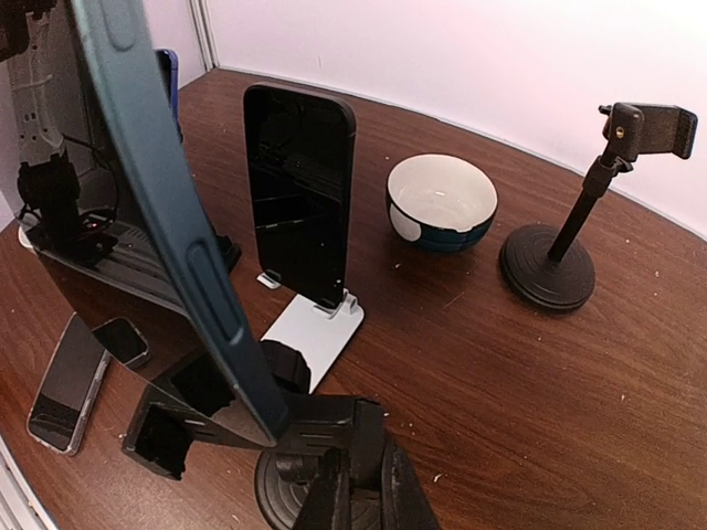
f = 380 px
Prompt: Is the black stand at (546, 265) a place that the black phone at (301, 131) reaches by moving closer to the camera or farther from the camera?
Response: Farther

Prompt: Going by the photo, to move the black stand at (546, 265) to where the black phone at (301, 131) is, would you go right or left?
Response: Left

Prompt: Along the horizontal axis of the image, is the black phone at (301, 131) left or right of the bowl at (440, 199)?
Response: Left

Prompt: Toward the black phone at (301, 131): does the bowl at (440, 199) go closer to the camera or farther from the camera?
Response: Closer

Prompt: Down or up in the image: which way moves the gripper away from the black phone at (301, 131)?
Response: Down

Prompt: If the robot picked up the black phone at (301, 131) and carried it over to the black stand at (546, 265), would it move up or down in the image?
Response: Down

